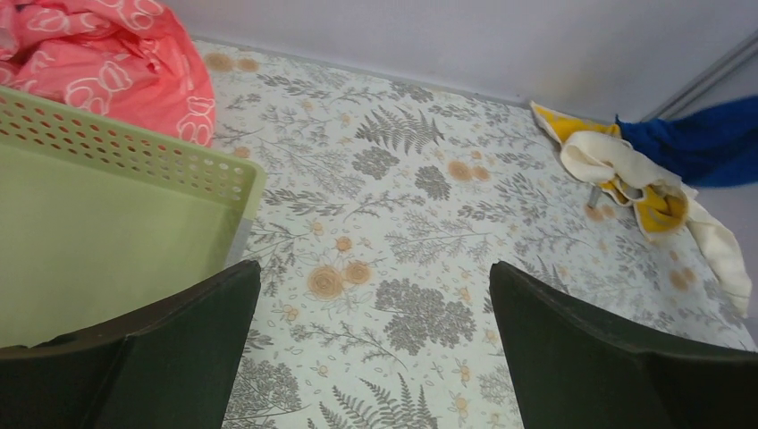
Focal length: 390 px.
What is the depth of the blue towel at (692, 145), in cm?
73.0
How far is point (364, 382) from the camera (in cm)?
39.2
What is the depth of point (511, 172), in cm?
64.3
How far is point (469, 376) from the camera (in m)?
0.43
